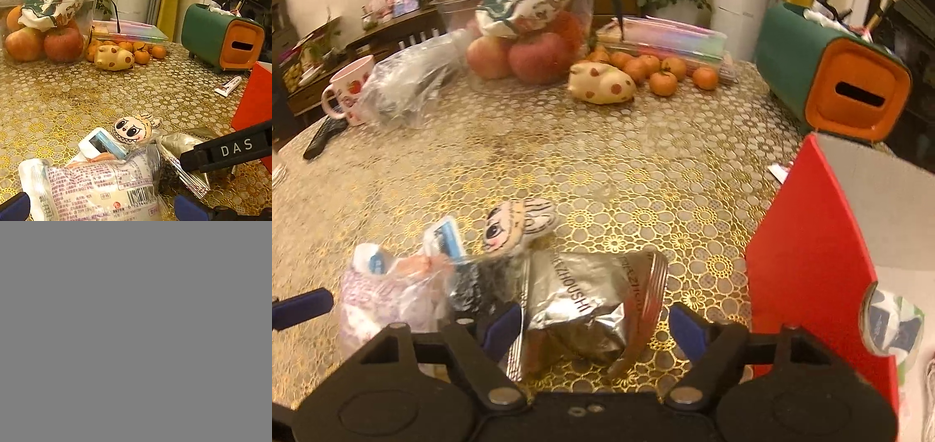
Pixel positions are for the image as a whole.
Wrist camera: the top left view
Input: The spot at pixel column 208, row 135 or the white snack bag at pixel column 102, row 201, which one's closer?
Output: white snack bag at pixel column 102, row 201
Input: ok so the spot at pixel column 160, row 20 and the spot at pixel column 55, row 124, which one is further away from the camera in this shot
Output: spot at pixel column 160, row 20
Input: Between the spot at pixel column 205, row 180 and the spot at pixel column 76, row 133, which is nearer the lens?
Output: spot at pixel column 205, row 180
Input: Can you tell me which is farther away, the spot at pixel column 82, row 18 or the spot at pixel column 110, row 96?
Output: spot at pixel column 82, row 18
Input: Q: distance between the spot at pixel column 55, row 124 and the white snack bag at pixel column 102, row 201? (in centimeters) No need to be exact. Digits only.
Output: 16
